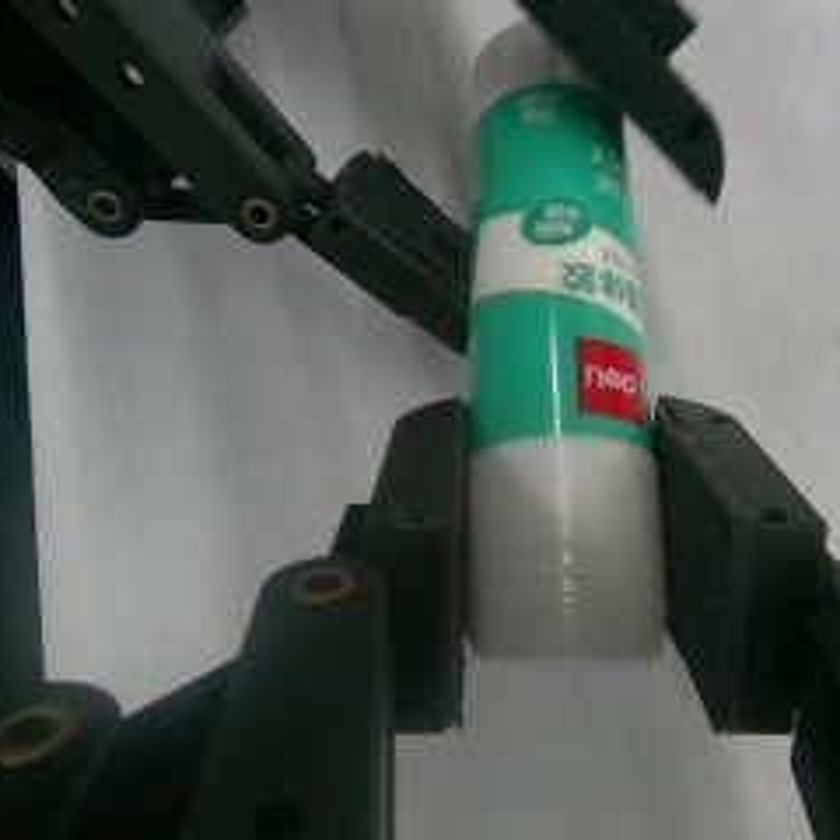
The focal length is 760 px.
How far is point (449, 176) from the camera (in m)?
0.164
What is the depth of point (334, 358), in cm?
16.0
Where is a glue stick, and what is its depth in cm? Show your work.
Pixel: (561, 470)
Opposite edges: (470, 341), (642, 341)
Size in the image = 642 - 470 = 172 px
True size ~ 1.9 cm
Depth = focal length * true size / size in the image = 760 * 1.9 / 172 = 8.4 cm
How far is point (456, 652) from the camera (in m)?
0.073
